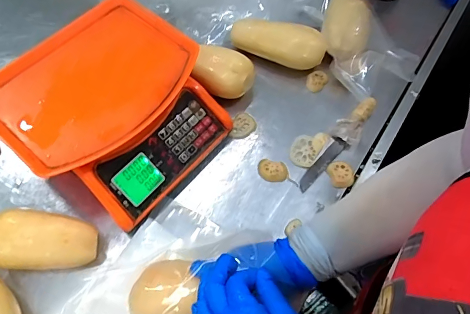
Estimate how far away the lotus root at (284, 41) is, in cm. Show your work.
Opposite edges: (230, 30), (325, 54)
Actual size ~ 17.6 cm
Apparent size = sqrt((325 - 230)**2 + (54 - 30)**2) = 98 px
Focal length ~ 380 px
Distance = focal length * actual size / apparent size = 380 * 17.6 / 98 = 68.2 cm
